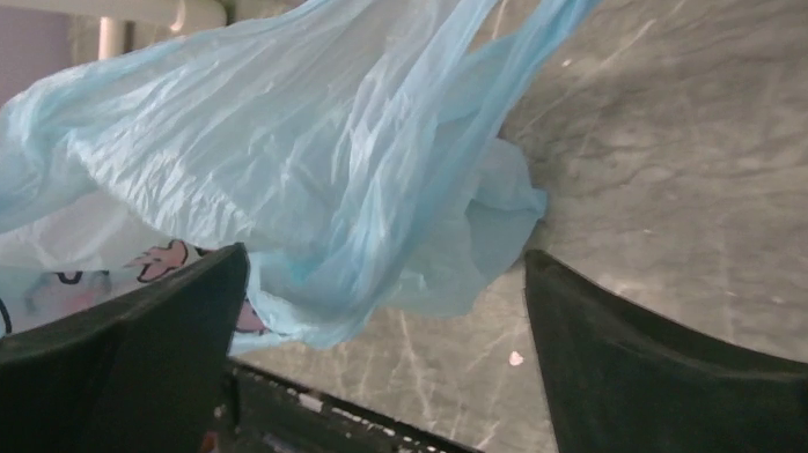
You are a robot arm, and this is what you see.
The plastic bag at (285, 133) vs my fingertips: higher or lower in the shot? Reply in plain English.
The plastic bag at (285, 133) is higher in the shot.

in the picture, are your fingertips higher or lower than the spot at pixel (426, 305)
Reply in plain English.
The fingertips are higher in the picture.

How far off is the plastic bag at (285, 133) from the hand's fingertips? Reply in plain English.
From the fingertips, the distance to the plastic bag at (285, 133) comes to 1.8 inches.

